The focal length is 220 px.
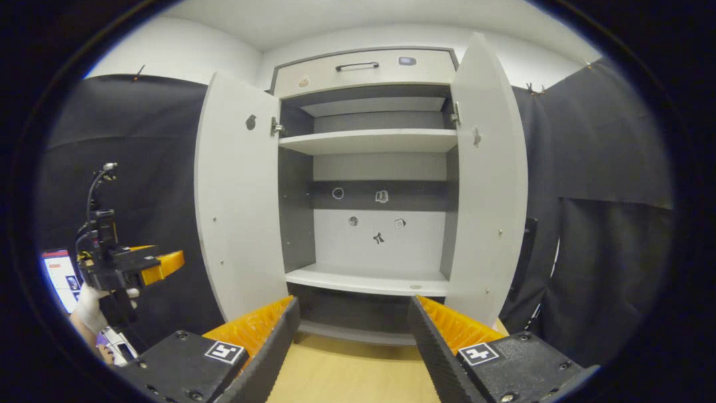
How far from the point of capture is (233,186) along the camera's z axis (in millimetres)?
420

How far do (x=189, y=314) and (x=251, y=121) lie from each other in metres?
1.117

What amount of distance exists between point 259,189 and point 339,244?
0.519 metres

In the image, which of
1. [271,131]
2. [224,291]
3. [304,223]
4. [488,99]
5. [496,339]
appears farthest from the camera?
[304,223]

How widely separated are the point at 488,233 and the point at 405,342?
0.571m

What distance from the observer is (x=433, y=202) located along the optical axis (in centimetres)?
83.5

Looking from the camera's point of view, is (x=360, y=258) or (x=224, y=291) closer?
(x=224, y=291)

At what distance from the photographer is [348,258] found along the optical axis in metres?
0.930

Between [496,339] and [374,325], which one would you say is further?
[374,325]

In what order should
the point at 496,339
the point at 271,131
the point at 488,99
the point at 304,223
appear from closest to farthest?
the point at 496,339 < the point at 488,99 < the point at 271,131 < the point at 304,223

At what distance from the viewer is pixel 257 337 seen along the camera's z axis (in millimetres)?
81

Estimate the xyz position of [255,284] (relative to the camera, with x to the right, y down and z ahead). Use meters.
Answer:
(-0.274, 0.248, 0.485)

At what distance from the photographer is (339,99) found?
24.46 inches

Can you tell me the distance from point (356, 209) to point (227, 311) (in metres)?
0.666

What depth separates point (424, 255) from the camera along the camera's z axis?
861 millimetres

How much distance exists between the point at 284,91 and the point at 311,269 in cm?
73.7

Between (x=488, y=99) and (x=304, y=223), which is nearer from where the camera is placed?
(x=488, y=99)

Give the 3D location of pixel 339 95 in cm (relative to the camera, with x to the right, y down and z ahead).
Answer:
(-5.5, -37.6, 59.1)

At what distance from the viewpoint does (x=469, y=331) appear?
0.082 meters

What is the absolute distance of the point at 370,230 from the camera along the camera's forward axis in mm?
904

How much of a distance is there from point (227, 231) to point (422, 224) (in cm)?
71.8

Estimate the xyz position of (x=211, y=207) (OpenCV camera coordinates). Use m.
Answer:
(-0.292, 0.008, 0.353)

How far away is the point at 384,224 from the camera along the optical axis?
2.920 ft
